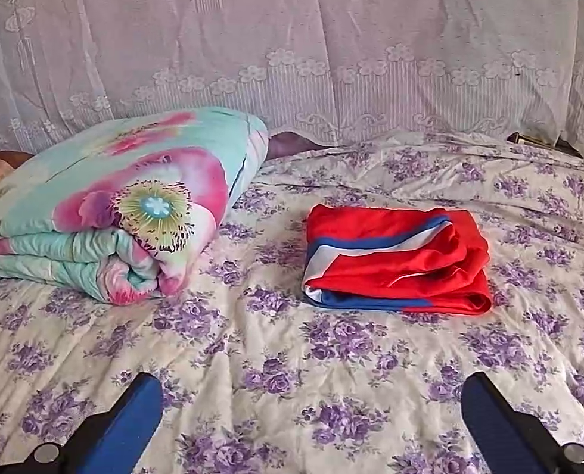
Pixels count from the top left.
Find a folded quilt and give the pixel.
column 112, row 218
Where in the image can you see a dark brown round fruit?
I don't see any dark brown round fruit in this image.
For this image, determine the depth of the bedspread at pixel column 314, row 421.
It's 25.7 cm away.
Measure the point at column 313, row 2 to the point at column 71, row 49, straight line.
I get 50.1 cm.
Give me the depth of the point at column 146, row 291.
36.2 cm, roughly.
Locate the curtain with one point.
column 291, row 4
